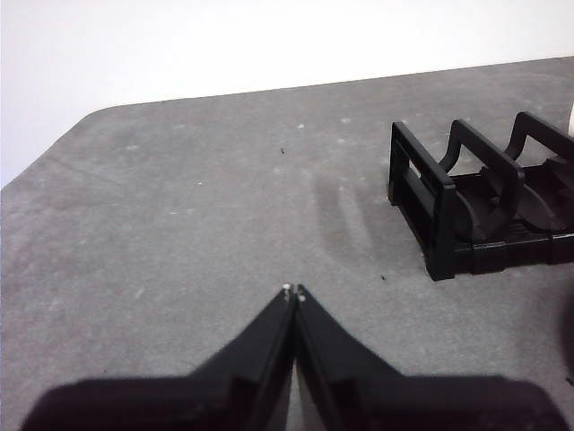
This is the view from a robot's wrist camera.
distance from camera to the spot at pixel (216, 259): 340 mm
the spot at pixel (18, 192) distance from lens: 475 mm
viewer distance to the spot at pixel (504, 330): 256 mm
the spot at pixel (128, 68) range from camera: 714 mm
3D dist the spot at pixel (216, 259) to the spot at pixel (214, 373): 265 mm
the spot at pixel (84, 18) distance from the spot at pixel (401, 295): 681 mm
